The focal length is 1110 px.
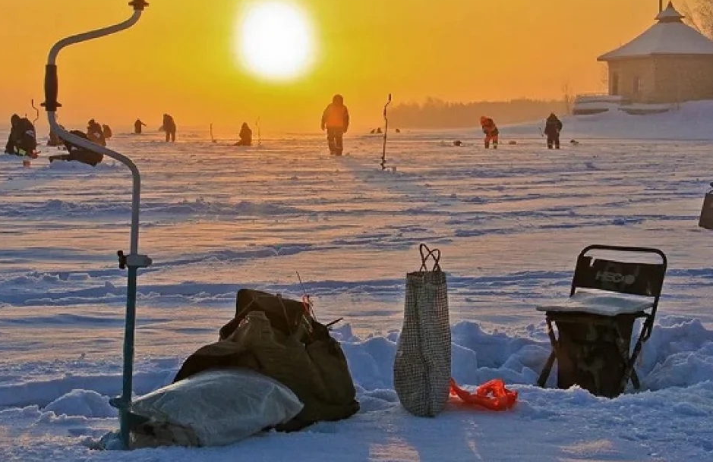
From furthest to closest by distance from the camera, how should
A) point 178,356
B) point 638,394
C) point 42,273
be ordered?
point 42,273 → point 178,356 → point 638,394

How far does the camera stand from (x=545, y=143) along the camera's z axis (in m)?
45.4

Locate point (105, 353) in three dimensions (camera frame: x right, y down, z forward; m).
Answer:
(-1.44, 0.71, 6.44)

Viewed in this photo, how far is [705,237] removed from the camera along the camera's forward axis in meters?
12.3

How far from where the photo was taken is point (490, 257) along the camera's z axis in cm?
1072

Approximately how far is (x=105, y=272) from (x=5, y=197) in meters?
8.51

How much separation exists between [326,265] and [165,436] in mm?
5738

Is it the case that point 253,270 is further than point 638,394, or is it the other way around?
point 253,270

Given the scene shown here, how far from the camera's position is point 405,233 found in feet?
41.9

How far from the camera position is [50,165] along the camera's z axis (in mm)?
25948

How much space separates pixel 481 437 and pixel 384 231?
27.0 ft

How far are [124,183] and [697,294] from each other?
551 inches

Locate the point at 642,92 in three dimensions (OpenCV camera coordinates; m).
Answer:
(17.62, -8.57, 68.21)

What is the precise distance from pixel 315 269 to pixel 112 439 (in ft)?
17.6

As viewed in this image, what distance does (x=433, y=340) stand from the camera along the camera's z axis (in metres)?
5.07

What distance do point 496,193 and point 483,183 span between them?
220 cm

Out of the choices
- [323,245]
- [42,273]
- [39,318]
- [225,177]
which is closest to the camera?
[39,318]

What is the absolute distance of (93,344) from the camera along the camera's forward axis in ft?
22.1

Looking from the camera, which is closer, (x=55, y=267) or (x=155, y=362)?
(x=155, y=362)

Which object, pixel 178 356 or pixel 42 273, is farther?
pixel 42 273

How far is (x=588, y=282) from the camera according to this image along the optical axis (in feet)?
22.7

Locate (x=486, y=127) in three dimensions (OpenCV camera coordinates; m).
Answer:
(4.88, -3.88, 41.63)

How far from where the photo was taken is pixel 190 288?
879 cm
